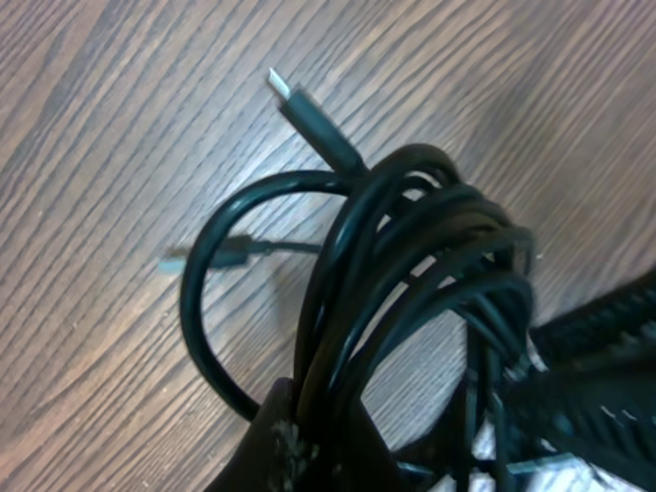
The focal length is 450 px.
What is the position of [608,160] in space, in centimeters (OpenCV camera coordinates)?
(14.3, -4.4, 22.6)

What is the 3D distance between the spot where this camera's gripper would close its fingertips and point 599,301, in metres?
0.08

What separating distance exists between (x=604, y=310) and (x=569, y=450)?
36 millimetres

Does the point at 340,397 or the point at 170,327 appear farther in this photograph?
the point at 170,327

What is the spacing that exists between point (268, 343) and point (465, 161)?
0.14 meters

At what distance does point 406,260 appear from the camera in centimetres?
10.0

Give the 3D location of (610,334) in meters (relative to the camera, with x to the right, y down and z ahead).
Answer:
(0.072, 0.022, 0.113)

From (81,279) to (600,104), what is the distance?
0.28 meters

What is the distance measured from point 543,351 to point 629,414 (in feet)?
0.10

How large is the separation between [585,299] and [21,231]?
0.950ft

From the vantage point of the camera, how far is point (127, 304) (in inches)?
8.80

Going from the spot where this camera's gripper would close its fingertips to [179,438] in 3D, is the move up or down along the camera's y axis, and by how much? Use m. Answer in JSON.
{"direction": "down", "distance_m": 0.063}

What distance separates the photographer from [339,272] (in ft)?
0.33

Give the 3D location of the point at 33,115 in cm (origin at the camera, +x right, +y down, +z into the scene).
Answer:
(-15.1, -6.7, 22.4)

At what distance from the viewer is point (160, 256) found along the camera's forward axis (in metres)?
0.22

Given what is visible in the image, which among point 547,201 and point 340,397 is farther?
point 547,201

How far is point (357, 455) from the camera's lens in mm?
62

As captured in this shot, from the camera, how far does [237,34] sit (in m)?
0.23

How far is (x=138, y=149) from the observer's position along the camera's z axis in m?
0.23

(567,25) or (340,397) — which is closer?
(340,397)

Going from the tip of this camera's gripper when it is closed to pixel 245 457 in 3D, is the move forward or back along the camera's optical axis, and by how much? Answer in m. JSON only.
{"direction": "back", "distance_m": 0.033}

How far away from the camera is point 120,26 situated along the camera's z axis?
22.5cm

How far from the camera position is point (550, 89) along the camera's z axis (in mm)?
226

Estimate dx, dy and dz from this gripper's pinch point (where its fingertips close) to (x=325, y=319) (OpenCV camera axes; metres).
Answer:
(0.001, -0.018, 0.003)

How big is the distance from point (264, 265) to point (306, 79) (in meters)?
0.10
